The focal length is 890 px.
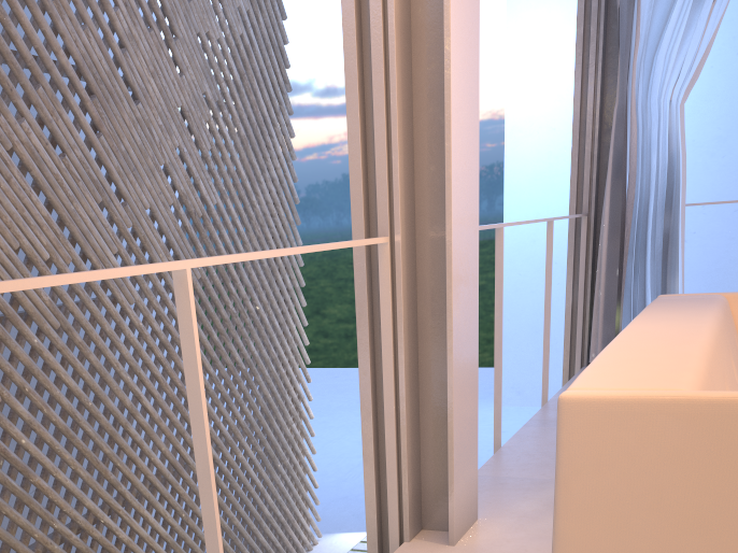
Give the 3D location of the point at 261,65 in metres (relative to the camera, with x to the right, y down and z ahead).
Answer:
(-0.55, -0.99, 5.09)

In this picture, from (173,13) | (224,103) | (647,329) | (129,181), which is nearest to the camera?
(647,329)

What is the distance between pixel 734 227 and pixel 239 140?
5.70 meters

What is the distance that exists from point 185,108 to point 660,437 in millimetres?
3612

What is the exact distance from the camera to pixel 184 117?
4291 mm

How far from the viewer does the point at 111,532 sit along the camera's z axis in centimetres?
326

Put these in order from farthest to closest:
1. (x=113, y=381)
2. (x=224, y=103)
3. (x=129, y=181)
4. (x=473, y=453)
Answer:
1. (x=224, y=103)
2. (x=129, y=181)
3. (x=113, y=381)
4. (x=473, y=453)

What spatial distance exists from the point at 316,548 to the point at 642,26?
11.5 feet

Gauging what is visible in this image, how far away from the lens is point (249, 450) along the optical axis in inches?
180

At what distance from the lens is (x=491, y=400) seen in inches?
396

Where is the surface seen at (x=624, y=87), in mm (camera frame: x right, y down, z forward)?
(755, -514, 3056)

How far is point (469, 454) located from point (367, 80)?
0.58 meters

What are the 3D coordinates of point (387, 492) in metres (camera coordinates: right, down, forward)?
(0.03, 0.35, 1.46)

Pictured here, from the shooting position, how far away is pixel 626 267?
10.3ft

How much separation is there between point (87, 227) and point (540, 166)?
264 inches

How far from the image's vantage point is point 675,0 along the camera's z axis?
308 centimetres

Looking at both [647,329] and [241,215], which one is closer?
[647,329]

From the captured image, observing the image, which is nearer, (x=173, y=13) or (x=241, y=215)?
(x=173, y=13)

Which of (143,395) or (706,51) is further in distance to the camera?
(143,395)

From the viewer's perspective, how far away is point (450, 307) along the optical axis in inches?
55.6

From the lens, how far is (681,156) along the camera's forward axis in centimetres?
311

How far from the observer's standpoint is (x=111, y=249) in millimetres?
3472

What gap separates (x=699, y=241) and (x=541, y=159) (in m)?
1.67
